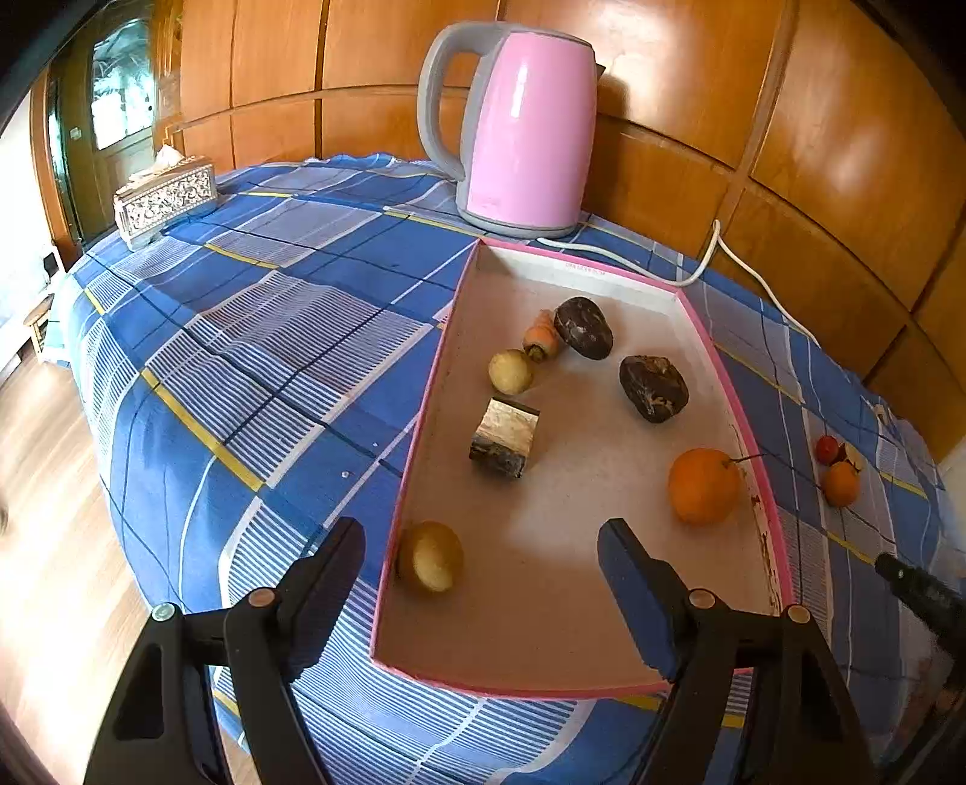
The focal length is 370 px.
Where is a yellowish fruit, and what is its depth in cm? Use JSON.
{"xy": [430, 552], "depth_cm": 12.1}
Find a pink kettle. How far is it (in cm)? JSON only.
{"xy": [521, 167], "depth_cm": 29.6}
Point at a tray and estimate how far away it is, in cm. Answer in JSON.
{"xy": [531, 622], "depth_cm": 13.1}
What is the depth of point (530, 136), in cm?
27.1
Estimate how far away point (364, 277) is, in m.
0.275
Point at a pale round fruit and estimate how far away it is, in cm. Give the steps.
Pixel: (511, 374)
Edge pixels: (503, 350), (517, 393)
Span in pixels = √((517 - 503)² + (393 - 350)²) = 45 px
True span ≈ 2.4 cm
Distance from the camera = focal length × true span / span in pixels = 370 × 2.4 / 45 = 19.7 cm
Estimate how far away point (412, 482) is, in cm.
14.5
